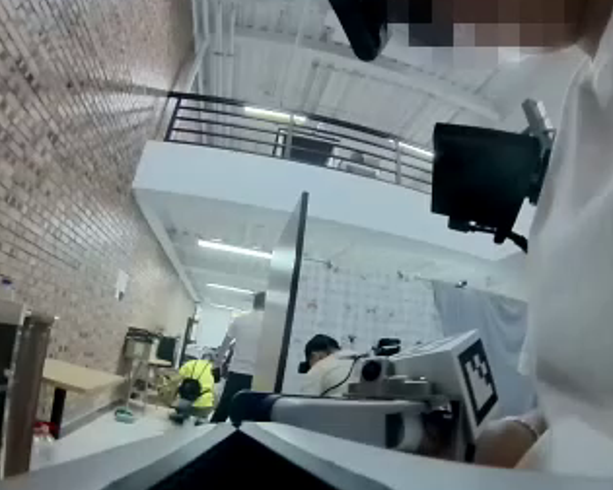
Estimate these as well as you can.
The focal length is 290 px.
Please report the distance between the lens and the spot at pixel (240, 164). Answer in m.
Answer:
2.896
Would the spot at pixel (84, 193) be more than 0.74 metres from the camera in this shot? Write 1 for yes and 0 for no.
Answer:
1
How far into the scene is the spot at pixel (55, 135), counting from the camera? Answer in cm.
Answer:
129.7
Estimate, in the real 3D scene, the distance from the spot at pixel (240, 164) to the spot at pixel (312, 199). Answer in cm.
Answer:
80.0
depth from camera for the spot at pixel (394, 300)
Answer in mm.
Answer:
2138
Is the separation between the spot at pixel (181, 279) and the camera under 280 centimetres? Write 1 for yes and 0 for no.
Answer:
0
